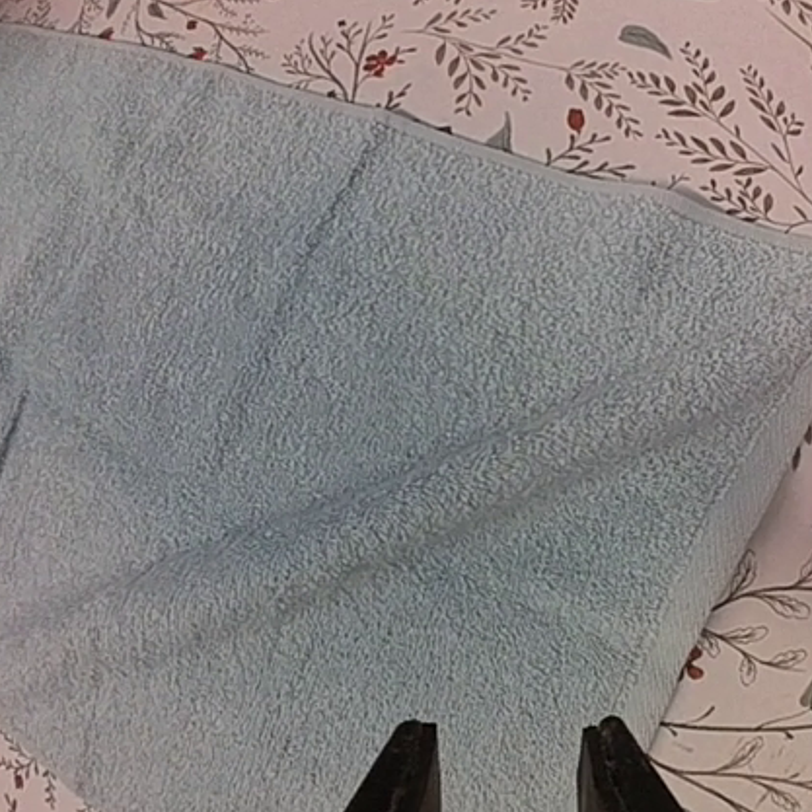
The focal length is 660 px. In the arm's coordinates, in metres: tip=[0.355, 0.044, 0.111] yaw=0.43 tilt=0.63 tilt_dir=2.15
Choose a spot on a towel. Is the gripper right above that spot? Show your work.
Towel: at (312, 421)
Spot straight below the gripper: (544, 637)
Offset right in the picture ~ -0.075 m
Offset up in the picture ~ 0.071 m
Picture right, in the arm's axes = (cos(yaw), sin(yaw)) = (cos(0.43), sin(0.43)) = (0.909, 0.417)
Picture up, in the arm's axes = (-sin(yaw), cos(yaw)) = (-0.417, 0.909)
Move = offset right * picture right + offset up * picture up = -0.075 * (0.909, 0.417) + 0.071 * (-0.417, 0.909) = (-0.098, 0.033) m
Goal = tip + move = (0.355, 0.044) + (-0.098, 0.033) = (0.257, 0.077) m
Length of the move = sqrt((-0.098)**2 + 0.033**2) = 0.103 m
Lined up (within 0.02 m)? 0.103 >= 0.02, so no
